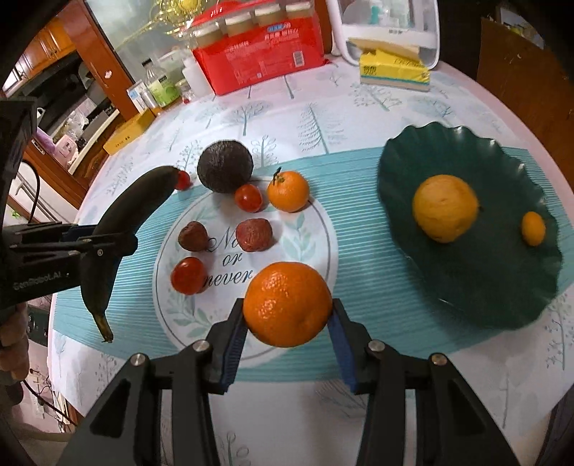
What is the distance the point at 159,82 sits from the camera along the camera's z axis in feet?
1.339

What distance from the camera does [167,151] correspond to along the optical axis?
0.353m

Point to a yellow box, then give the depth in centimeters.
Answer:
[125,134], 45.9 centimeters

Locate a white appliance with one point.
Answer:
[387, 25]

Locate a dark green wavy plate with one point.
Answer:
(477,286)

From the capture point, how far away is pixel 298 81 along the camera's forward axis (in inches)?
14.41

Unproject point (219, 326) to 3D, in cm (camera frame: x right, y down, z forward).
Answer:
(-3.1, 3.6, 9.1)

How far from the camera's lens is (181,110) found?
456 millimetres

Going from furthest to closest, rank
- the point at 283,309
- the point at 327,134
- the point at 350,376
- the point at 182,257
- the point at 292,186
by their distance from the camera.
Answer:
the point at 327,134 > the point at 182,257 > the point at 292,186 > the point at 283,309 > the point at 350,376

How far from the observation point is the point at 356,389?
63 mm

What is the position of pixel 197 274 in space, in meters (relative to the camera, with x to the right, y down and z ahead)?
(-0.081, 0.025, 0.183)

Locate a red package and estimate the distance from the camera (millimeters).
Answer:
(258, 60), 350 millimeters

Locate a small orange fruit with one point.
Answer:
(533, 228)

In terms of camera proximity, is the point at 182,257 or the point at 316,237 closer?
the point at 316,237

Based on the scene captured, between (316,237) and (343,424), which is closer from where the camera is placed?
(343,424)

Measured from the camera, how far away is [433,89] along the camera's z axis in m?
0.274

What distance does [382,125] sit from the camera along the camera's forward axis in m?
0.244

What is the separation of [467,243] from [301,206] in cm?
15.9

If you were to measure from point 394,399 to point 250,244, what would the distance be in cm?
15.4

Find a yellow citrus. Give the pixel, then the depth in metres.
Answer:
(445, 208), 0.124 metres

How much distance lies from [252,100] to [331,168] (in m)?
0.273

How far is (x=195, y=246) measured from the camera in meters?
0.202

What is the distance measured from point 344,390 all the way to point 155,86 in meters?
0.753
